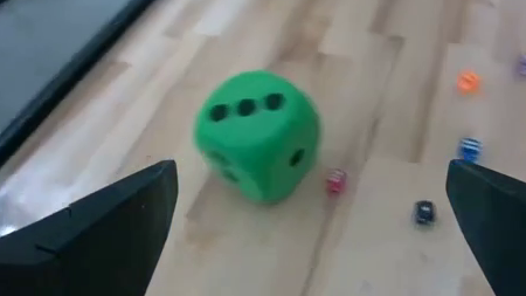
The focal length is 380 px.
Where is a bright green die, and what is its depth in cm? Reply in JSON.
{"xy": [257, 128], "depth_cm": 27.5}
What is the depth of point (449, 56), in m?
0.389
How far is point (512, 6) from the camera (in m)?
0.419
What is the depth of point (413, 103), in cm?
36.0
